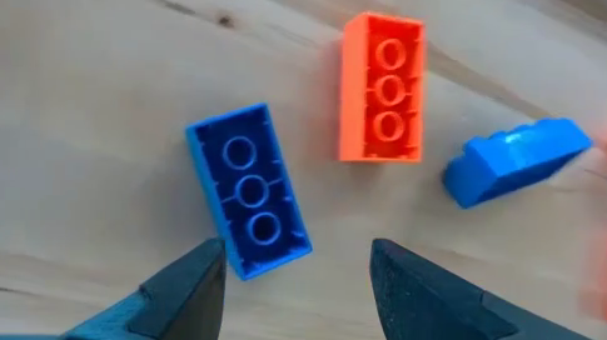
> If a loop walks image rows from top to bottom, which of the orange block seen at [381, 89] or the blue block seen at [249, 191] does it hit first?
the orange block
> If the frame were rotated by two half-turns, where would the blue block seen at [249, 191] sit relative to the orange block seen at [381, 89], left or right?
left
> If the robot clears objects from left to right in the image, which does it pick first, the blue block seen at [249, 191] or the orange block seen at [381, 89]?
the blue block
